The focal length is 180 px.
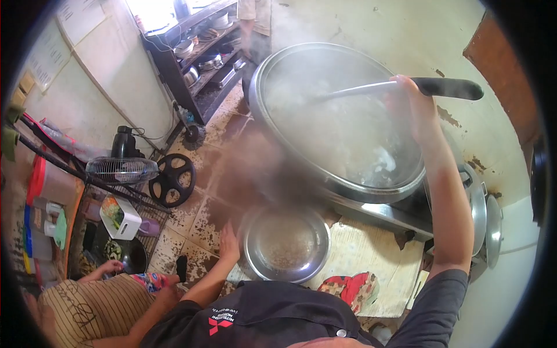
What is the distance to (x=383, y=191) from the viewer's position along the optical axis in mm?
275

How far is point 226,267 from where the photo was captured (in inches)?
17.55

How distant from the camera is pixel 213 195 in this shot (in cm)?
145.1

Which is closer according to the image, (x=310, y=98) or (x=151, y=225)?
(x=310, y=98)

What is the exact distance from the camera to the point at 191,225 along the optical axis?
133.9cm

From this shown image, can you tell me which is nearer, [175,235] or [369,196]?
[369,196]

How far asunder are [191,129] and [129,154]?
31.04 inches

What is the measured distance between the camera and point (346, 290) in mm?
467

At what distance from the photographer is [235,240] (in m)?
0.518

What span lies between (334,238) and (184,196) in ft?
4.259

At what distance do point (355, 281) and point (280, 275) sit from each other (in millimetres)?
261

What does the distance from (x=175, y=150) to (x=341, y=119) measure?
5.149 ft

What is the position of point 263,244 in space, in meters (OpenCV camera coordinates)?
(-0.025, 0.197, 0.533)

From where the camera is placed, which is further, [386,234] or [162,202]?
[162,202]

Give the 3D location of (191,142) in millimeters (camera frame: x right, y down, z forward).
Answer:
(-765, -371, 1557)

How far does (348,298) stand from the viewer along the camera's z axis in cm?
45.2

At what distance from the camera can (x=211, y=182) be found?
4.985ft

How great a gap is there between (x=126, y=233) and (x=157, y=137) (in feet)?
3.009

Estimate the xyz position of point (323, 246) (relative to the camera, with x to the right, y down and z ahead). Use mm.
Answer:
(155, 197, 496)

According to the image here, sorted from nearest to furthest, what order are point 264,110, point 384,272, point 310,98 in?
1. point 264,110
2. point 310,98
3. point 384,272

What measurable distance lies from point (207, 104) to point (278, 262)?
1.602 metres

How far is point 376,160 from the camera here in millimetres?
397

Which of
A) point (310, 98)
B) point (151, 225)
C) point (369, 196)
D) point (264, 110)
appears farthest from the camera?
point (151, 225)
